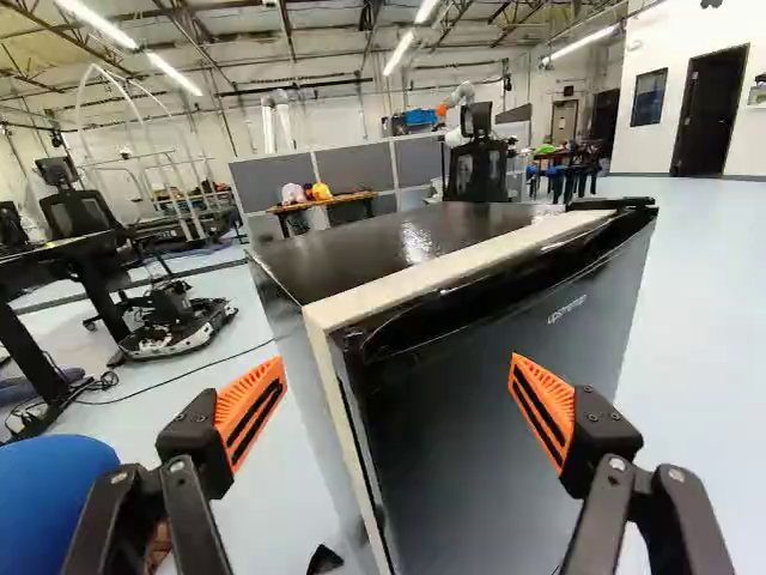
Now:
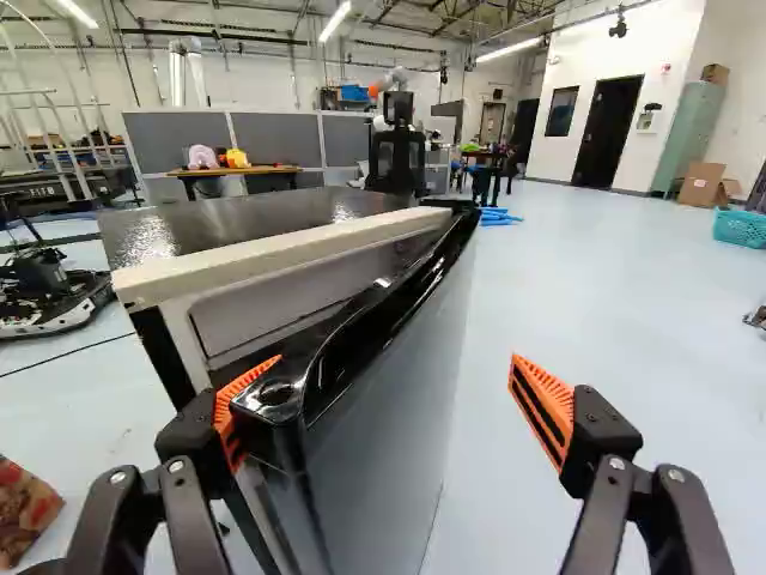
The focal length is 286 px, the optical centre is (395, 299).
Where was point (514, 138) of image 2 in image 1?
[592, 133]
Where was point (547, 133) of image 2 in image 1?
[633, 123]
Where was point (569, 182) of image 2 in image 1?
[667, 173]
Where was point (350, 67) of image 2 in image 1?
[412, 93]
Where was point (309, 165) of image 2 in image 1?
[383, 189]
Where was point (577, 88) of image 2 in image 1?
[665, 70]
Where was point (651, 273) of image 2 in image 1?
out of view
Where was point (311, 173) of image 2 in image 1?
[386, 196]
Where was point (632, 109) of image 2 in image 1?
[739, 83]
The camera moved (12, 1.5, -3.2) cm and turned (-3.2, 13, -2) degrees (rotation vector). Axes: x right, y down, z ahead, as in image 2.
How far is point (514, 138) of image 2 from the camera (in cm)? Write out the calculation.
Same point in image 1: (592, 133)
Lens distortion: small
With the camera's turn undone = (592, 133) rotated by (3.2, -13, 2) degrees = (518, 138)
Disparity in x = 518 - 514 = 4 px, too small to triangulate
Depth ≈ 756.7 cm
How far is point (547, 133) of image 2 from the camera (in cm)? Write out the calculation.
Same point in image 1: (633, 123)
Lens distortion: small
With the camera's turn undone = (633, 123) rotated by (3.2, -13, 2) degrees = (550, 134)
Disparity in x = 550 - 547 = 3 px, too small to triangulate
Depth ≈ 660.4 cm
